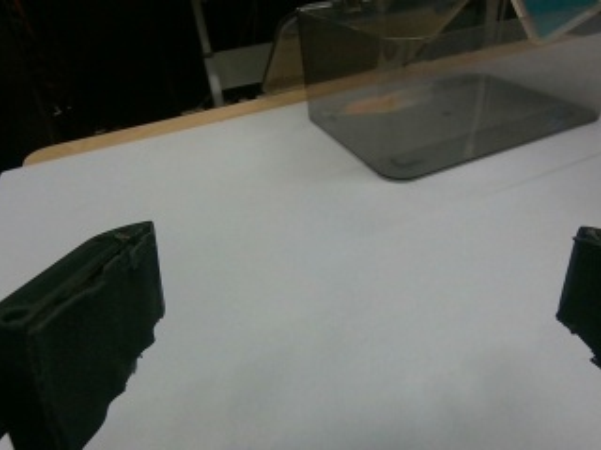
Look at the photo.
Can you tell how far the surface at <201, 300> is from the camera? about 8.8 inches
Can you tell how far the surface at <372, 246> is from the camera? about 9.5 inches
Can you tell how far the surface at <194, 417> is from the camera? about 6.7 inches
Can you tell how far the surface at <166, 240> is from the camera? about 10.6 inches
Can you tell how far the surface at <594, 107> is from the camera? about 13.0 inches
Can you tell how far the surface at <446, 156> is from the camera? about 11.6 inches
